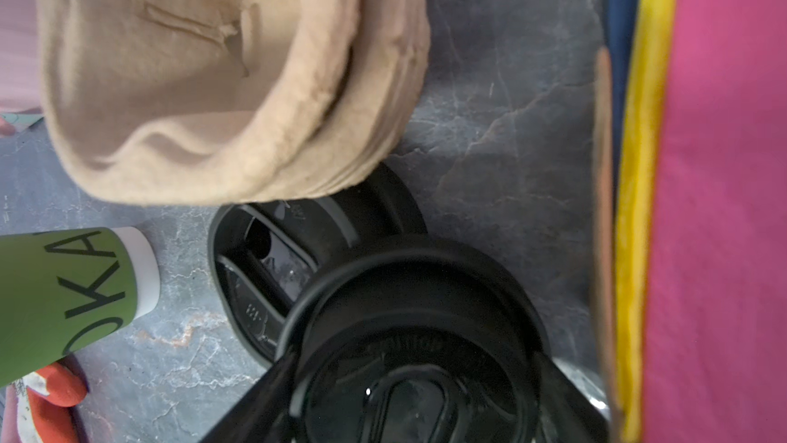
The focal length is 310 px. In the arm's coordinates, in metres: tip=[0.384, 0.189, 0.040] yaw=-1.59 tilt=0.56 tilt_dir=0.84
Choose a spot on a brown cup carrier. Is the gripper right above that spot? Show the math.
Brown cup carrier: at (235, 54)
Going straight down, the gripper lands at: (442, 330)
Offset right in the picture ≈ -0.063 m
Offset up in the picture ≈ 0.094 m
Picture right, in the arm's axes = (cos(yaw), sin(yaw)) = (cos(-1.59), sin(-1.59)) = (-0.019, -1.000)
Picture up, in the arm's axes = (-sin(yaw), cos(yaw)) = (1.000, -0.019)
Move = offset right × picture right + offset up × picture up = -0.063 × (-0.019, -1.000) + 0.094 × (1.000, -0.019) = (0.095, 0.061) m
New position = tip + move = (0.384, 0.189) + (0.095, 0.061) = (0.479, 0.250) m
Distance to move = √(0.095² + 0.061²) = 0.113 m
Lined up (within 0.02 m)? 0.113 ≥ 0.02, so no
